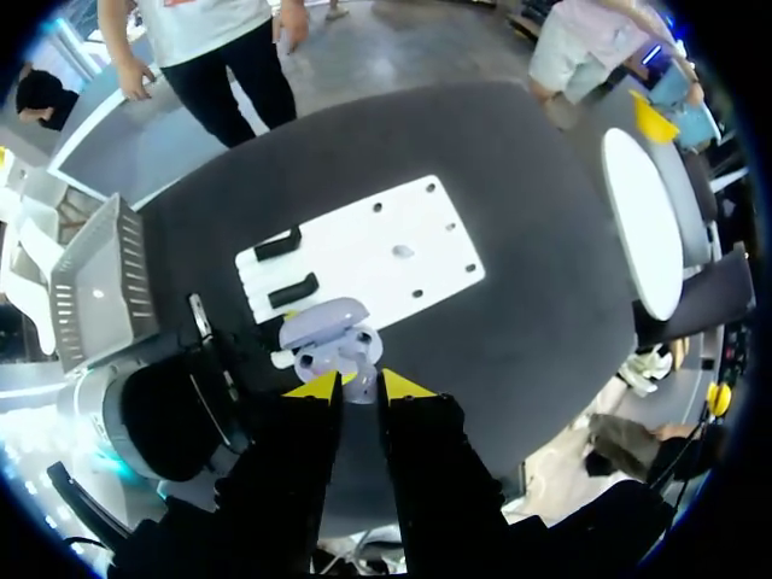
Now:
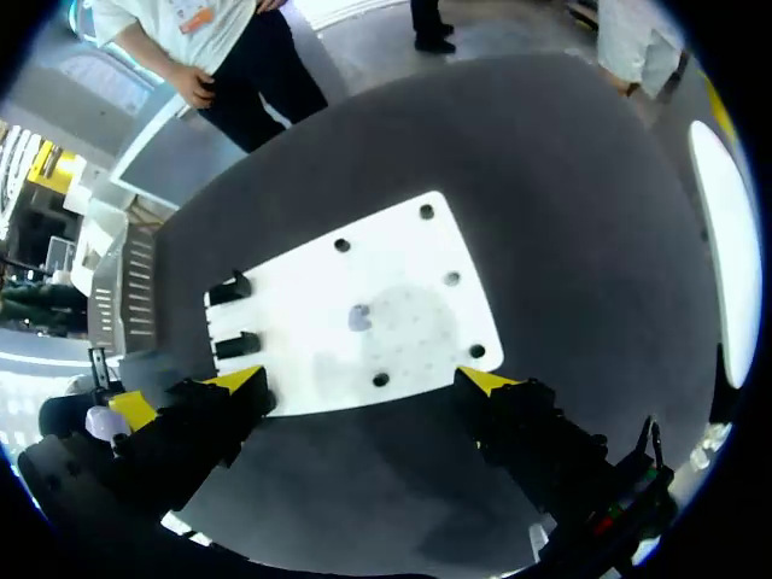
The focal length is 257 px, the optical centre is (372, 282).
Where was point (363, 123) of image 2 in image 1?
[373, 123]
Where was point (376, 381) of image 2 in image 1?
[415, 295]
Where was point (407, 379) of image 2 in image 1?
[433, 290]
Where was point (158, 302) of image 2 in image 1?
[152, 281]
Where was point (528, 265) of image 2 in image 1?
[490, 220]
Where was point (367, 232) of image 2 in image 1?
[393, 199]
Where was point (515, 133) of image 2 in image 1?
[476, 142]
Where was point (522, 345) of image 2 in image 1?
[494, 265]
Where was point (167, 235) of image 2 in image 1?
[161, 213]
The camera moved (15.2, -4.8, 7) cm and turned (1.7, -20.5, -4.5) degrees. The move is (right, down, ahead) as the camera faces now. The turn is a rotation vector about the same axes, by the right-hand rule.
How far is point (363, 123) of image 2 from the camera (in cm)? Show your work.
Same point in image 1: (373, 123)
Lens distortion: too large to triangulate
Estimated depth ≈ 25.5 cm
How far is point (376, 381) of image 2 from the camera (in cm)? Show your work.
Same point in image 1: (415, 295)
Lens distortion: small
With the camera's turn undone = (415, 295) rotated by (-1.7, 20.5, 4.5) degrees = (519, 313)
Parallax in x = 519 − 376 = 143 px
Pixels from centre = 519 − 372 = 147 px
Depth = (focal length × move right − pixels from centre × move ahead) ÷ parallax = (257 × 15.2 − 147 × 7) ÷ 143 = (3906.4 − 1029) ÷ 143 = 2877.4 ÷ 143 = 20.1 cm
